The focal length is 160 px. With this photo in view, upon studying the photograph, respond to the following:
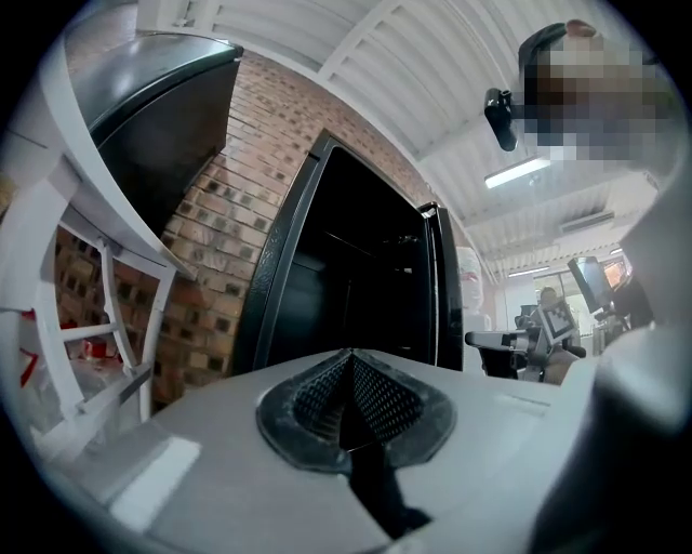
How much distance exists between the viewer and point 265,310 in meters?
0.148

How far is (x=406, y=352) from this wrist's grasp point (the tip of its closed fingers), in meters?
0.313

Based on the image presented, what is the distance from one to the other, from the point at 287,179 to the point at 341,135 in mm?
626

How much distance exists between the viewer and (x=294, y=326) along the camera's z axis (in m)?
0.469

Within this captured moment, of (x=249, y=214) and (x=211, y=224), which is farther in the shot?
(x=249, y=214)

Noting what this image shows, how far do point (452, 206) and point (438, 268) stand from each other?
2.930 metres

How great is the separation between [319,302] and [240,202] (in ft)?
1.480

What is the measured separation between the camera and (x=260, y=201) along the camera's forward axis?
538 mm

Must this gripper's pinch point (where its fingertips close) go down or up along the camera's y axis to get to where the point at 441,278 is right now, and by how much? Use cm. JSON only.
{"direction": "up", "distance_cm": 3.8}

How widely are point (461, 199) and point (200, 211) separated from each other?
10.606 ft

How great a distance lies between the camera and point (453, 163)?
178.0 centimetres

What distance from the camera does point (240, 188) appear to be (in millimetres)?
497

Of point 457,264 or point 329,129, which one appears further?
point 329,129

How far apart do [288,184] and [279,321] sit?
549 mm

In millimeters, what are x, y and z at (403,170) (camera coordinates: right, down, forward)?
(534, -971, 1363)

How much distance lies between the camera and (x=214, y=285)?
1.353 feet

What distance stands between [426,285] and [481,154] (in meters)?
2.507

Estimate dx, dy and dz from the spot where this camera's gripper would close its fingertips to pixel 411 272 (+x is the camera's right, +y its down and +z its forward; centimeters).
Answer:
(16.1, -5.4, 30.8)

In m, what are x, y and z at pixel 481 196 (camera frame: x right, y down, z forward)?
(2.215, -1.257, 2.108)

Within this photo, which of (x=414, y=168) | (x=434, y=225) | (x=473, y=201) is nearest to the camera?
(x=434, y=225)

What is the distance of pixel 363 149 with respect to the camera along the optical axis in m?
1.023

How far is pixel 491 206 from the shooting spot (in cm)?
221.2

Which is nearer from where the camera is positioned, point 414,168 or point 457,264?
point 457,264

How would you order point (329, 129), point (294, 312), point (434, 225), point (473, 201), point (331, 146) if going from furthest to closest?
point (473, 201) → point (329, 129) → point (294, 312) → point (434, 225) → point (331, 146)

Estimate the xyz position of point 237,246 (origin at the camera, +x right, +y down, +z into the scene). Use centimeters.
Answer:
(-36.1, -8.6, 47.2)

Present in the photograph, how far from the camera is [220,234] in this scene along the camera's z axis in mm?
441

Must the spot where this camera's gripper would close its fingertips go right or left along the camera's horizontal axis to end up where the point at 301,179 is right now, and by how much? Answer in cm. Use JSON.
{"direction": "left", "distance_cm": 7.4}
